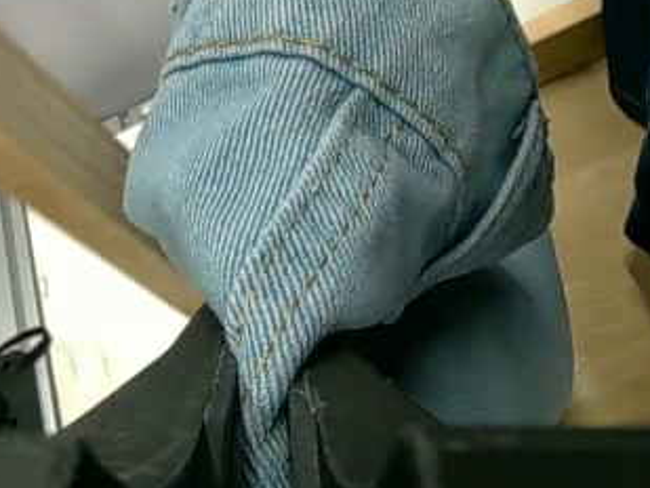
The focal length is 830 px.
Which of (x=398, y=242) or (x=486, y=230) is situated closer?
(x=398, y=242)

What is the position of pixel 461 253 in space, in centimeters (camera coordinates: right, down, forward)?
(2.4, 0.1, 14.7)

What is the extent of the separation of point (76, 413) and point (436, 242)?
0.44 meters

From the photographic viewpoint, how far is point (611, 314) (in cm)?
45.1

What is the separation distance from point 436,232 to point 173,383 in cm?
5.9

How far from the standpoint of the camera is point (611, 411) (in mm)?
430

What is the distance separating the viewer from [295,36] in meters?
0.13

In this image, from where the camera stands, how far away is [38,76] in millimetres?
255

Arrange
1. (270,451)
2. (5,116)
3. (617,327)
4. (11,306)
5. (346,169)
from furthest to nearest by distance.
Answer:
1. (11,306)
2. (617,327)
3. (5,116)
4. (346,169)
5. (270,451)

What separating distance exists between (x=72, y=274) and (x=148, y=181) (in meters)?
0.47

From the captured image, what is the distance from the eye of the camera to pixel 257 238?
11.6cm

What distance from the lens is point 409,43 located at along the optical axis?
0.14 m

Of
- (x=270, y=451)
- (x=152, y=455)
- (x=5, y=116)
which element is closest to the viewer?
(x=152, y=455)

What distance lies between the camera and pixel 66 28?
572 mm

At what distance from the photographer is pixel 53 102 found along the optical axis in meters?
0.26

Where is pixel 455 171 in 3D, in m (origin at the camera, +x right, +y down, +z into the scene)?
(0.022, -0.012, 0.142)

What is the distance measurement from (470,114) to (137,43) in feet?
1.66

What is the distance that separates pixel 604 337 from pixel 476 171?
32.5 cm

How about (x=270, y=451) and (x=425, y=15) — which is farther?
(x=425, y=15)

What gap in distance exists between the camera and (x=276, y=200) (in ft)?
0.39

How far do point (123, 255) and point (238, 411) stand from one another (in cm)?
19.7

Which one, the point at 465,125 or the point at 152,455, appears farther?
the point at 465,125

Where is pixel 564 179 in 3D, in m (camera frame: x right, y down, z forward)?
(0.138, -0.038, 0.487)
